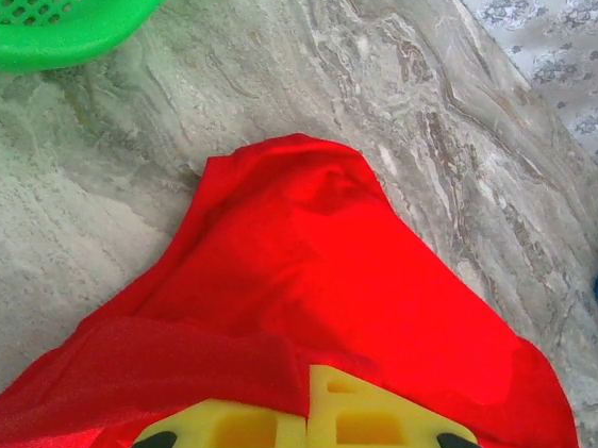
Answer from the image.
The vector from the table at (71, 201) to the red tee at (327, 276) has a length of 182mm.
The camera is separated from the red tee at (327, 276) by 322mm.
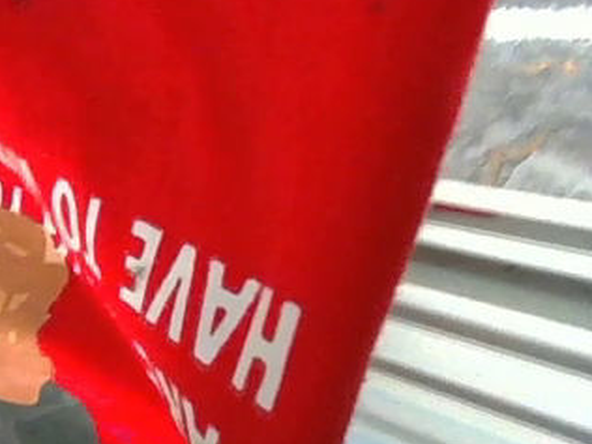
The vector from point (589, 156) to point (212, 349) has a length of 120mm.
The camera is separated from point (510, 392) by 230mm.
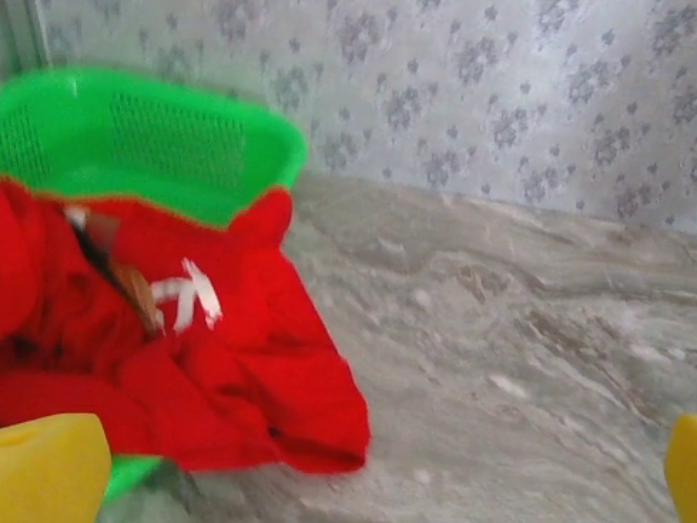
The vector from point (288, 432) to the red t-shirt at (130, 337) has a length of 120mm.
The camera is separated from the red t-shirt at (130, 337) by 373mm.
